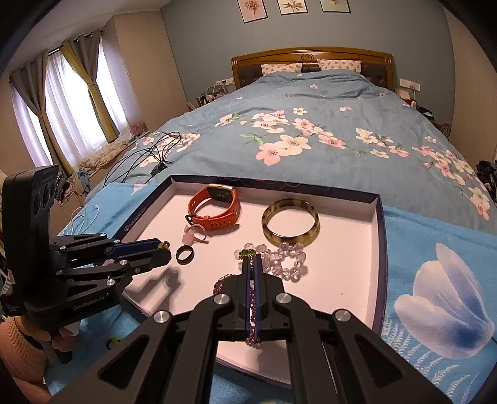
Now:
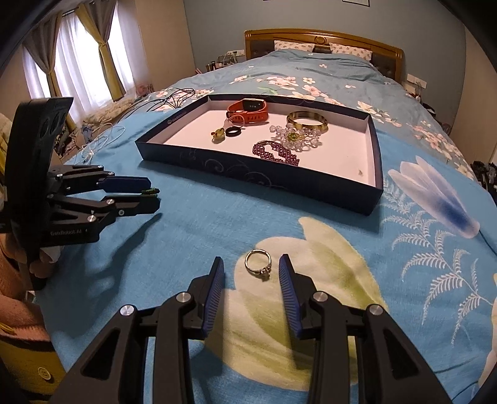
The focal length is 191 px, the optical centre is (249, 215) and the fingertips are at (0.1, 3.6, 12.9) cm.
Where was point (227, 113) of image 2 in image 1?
[187, 216]
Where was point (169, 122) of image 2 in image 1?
[127, 228]
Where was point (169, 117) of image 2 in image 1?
[127, 221]
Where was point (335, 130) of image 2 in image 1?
[329, 225]
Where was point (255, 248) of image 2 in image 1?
out of view
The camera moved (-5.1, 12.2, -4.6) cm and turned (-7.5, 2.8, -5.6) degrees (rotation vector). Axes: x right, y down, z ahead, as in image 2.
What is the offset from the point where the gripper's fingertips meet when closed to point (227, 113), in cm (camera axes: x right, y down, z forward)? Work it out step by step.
In image 1: (187, 216)
Lens distortion: too large to triangulate
Depth by eye ≈ 26.3 cm
Right of the camera ≈ -3.4 cm
Down from the camera ≈ -15.6 cm
Offset = (right, down, depth) - fingertips = (-3.4, -15.6, 26.3) - (0.1, 3.6, 12.9) = (-3.5, -19.2, 13.4) cm
Between the fingers? no
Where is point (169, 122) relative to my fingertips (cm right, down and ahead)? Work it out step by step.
In image 1: (127, 228)
Lens distortion: too large to triangulate
Depth by eye ≈ 26.3 cm
Right of the camera ≈ -12.9 cm
Down from the camera ≈ -15.1 cm
Offset = (right, down, depth) - fingertips = (-12.9, -15.1, 26.3) - (0.1, 3.6, 12.9) = (-13.0, -18.7, 13.4) cm
Between the fingers? no
